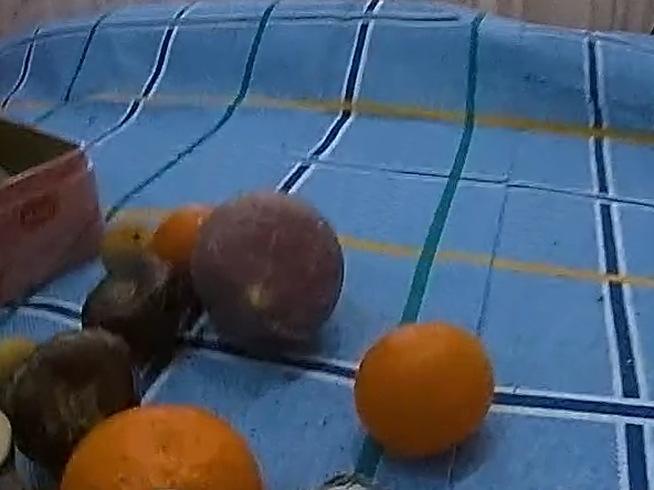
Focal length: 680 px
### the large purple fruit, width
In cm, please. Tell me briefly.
Best guess: 4.7 cm.

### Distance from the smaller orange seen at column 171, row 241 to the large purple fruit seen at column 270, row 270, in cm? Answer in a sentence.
I'd say 5.8 cm.

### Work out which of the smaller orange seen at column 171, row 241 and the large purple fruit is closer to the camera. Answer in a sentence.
The nearer one is the large purple fruit.

